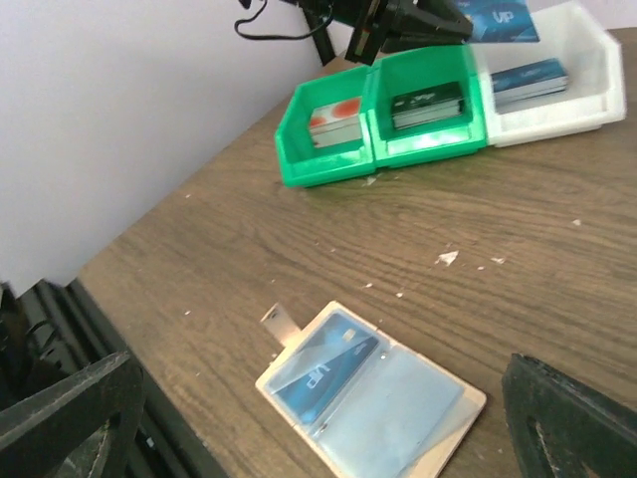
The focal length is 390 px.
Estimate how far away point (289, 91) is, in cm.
86.2
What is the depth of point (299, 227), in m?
0.47
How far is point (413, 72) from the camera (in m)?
0.53
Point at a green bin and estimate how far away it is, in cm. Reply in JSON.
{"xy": [408, 72], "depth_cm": 53.4}
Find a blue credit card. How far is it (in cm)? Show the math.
Pixel: (325, 362)
Edges: (285, 406), (362, 326)
Size in the image = sqrt((362 - 285)^2 + (406 - 326)^2) = 111 px
Real size ≈ 9.0 cm
Distance = focal length * real size / size in the image = 390 * 9.0 / 111 = 31.6 cm
